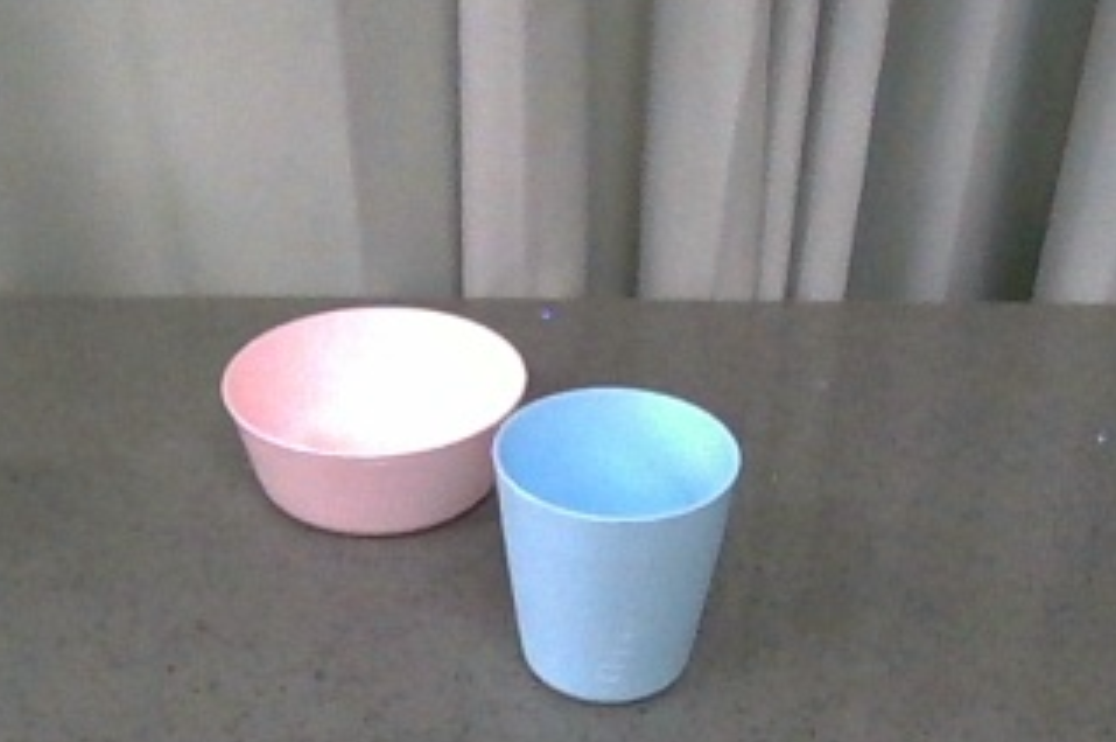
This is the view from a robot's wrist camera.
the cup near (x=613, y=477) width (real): 66 millimetres
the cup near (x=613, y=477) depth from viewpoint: 478 millimetres
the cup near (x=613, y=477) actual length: 104 millimetres
